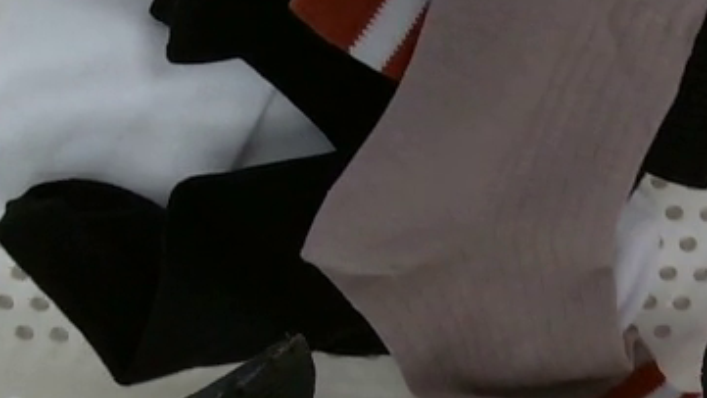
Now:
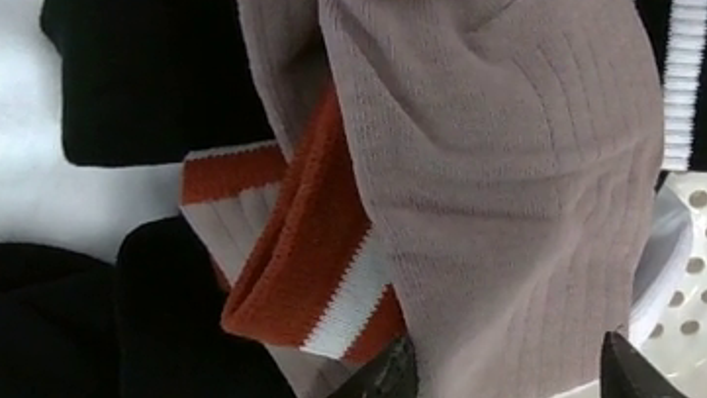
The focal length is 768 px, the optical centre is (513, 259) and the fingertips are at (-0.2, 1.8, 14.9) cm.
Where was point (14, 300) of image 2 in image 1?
[84, 219]
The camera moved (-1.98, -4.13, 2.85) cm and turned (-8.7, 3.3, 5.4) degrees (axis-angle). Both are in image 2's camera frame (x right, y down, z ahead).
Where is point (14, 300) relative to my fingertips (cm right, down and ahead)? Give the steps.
In image 1: (84, 219)
Lens distortion: small
Without the rotation = (84, 219) rotated by (8.7, -3.3, -5.4) degrees = (9, 142)
Parallax in y = 142 - 300 = -158 px
Pixels from centre = 142 - 259 = -117 px
Depth = (focal length * move down - pixels from centre * move ahead) / parallax = (768 * (-4.13) - (-117) * 2.85) / (-158) = (-3171.84 - (-333.45)) / (-158) = -2838.39 / (-158) = 18.0 cm
Right of the camera: about -11.9 cm
Down from the camera: about 1.0 cm
Offset = (right, down, depth) - fingertips = (-11.9, 1.0, 18.0) - (-0.2, 1.8, 14.9) = (-11.7, -0.8, 3.1) cm
Would closing now pinch that exact spot? no
